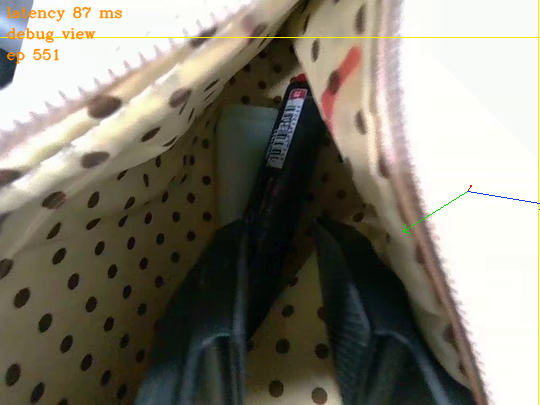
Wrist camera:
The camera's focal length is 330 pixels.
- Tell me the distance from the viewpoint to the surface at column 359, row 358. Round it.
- Maybe 6cm.
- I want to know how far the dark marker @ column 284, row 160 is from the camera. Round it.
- It's about 11cm away.
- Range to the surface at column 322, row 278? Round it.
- Around 8cm.
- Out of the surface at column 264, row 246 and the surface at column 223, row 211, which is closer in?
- The surface at column 264, row 246 is in front.
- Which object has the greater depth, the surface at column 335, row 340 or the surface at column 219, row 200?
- The surface at column 219, row 200, I'd say.
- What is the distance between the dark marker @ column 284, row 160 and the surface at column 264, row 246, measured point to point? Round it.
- They're about 3cm apart.
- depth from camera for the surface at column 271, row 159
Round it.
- The surface at column 271, row 159 sits about 12cm away.
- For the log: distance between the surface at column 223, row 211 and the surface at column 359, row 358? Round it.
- Close to 8cm.
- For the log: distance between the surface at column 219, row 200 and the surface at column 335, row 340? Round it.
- I get 7cm.
